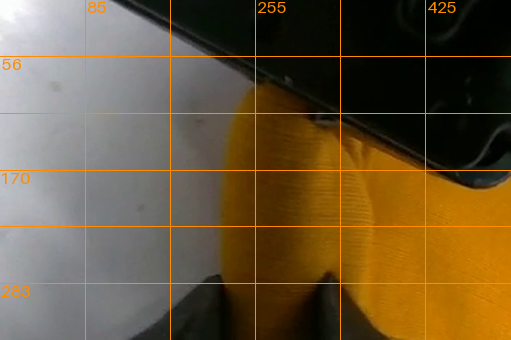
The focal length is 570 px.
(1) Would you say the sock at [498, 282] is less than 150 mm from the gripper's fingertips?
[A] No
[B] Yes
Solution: [B] Yes
